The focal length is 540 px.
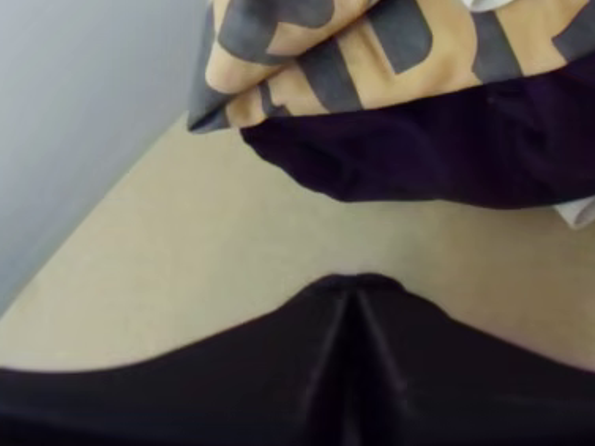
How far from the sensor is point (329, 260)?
284 mm

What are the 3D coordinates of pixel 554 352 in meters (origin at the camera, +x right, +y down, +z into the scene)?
(0.103, 0.056, 0.201)

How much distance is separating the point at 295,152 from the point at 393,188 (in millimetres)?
47

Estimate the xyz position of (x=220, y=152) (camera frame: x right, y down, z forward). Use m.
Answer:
(-0.053, -0.048, 0.367)

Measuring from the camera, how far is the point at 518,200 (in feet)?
0.671

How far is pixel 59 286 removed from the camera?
43.9 centimetres

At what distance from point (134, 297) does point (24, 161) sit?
25.7 centimetres

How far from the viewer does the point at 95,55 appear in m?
0.472

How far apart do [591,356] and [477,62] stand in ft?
0.413

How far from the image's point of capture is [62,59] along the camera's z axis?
0.461 metres

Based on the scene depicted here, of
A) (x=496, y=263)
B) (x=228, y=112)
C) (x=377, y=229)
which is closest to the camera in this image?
(x=228, y=112)

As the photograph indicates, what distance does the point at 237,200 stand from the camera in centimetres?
34.0

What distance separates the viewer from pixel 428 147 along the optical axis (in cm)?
20.5

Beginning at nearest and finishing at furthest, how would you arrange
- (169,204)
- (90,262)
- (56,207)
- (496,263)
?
(496,263), (169,204), (90,262), (56,207)

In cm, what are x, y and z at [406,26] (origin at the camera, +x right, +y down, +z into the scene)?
(3.8, -7.0, 18.0)

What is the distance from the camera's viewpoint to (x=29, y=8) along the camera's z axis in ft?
1.351

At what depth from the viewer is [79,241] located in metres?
0.440

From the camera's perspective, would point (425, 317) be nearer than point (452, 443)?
No

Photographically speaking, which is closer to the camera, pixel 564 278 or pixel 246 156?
pixel 564 278

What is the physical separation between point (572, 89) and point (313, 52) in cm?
9.5

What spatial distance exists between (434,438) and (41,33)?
0.501m

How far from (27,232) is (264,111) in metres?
0.497

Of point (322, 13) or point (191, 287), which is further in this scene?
point (191, 287)
